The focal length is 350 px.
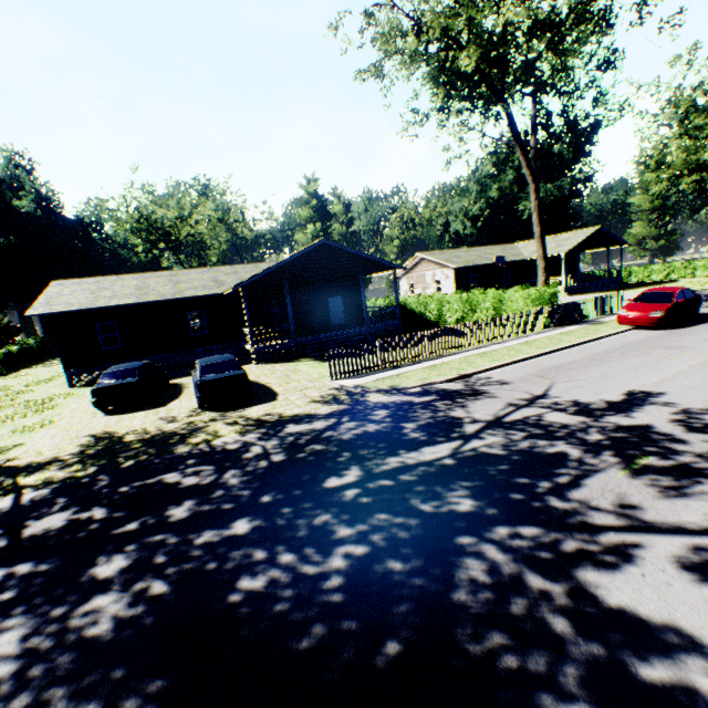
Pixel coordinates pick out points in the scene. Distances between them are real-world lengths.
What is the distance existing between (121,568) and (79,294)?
2243 centimetres

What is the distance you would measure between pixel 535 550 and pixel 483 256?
39602 millimetres

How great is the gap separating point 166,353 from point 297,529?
2091cm

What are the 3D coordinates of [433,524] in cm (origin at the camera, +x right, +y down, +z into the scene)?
(116, 251, 519)

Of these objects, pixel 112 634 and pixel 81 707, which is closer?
pixel 81 707

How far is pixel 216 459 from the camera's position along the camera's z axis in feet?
27.5

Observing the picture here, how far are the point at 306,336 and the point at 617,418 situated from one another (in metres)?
17.5

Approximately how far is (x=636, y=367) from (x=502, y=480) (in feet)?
27.1

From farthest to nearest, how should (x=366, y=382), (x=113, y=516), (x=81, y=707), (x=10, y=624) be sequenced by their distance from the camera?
(x=366, y=382)
(x=113, y=516)
(x=10, y=624)
(x=81, y=707)

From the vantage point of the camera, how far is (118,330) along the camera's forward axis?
2167 centimetres

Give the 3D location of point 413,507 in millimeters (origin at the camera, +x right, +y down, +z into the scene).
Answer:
(946, 2448, 5656)

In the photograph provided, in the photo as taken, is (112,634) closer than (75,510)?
Yes

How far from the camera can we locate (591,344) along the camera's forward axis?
49.0ft

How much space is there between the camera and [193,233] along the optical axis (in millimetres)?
59781

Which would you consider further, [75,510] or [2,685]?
[75,510]

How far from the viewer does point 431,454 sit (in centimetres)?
729

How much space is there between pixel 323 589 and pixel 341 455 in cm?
350

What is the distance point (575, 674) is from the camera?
10.1 feet

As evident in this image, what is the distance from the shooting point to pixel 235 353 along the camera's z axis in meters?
26.9

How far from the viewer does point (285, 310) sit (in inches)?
1022

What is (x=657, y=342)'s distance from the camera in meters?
13.8

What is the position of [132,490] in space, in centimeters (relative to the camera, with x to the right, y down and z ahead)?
(-464, 286, 740)

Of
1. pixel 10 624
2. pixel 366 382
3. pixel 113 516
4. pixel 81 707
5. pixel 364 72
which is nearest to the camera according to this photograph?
pixel 81 707
